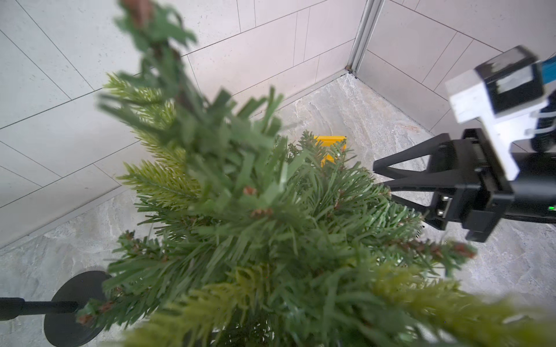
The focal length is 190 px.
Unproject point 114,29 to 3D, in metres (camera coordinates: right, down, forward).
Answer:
(-0.243, -0.223, 0.302)

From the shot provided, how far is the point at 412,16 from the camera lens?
493 millimetres

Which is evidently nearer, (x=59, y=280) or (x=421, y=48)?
(x=59, y=280)

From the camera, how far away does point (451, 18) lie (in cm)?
43.9

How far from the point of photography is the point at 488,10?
0.39 m

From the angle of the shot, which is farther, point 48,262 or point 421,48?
point 421,48

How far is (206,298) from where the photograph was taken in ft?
0.26

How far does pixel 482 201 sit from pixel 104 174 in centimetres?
62.7

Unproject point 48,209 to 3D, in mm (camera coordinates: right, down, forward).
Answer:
(-491, 55, 427)

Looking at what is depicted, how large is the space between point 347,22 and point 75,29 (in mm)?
567

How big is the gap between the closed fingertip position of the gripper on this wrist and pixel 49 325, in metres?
0.48

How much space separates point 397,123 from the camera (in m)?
0.53

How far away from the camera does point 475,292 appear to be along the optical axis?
0.36 meters

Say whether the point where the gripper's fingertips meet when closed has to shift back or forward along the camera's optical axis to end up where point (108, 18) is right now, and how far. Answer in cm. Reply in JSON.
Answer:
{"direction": "forward", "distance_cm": 19.5}

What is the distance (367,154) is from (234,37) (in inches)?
15.41

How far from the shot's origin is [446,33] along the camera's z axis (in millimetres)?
457

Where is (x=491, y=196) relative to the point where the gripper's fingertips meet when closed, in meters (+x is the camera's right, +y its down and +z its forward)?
(0.175, -0.040, 0.057)

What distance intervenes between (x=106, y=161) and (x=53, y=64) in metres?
0.19

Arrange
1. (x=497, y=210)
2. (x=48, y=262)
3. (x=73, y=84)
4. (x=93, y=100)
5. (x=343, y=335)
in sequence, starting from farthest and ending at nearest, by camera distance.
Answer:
1. (x=48, y=262)
2. (x=93, y=100)
3. (x=73, y=84)
4. (x=497, y=210)
5. (x=343, y=335)

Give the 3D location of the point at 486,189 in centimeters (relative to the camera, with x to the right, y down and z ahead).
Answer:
(17.5, 0.5, 15.6)

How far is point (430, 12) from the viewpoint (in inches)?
18.17

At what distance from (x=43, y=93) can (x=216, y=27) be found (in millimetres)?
301

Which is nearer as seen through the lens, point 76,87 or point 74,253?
point 76,87

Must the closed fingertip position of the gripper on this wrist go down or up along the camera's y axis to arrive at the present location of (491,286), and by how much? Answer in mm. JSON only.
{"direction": "down", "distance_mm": 131}

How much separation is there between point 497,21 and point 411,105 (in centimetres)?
22.0

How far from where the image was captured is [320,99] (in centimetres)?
56.9

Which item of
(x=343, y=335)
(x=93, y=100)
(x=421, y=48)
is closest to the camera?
(x=343, y=335)
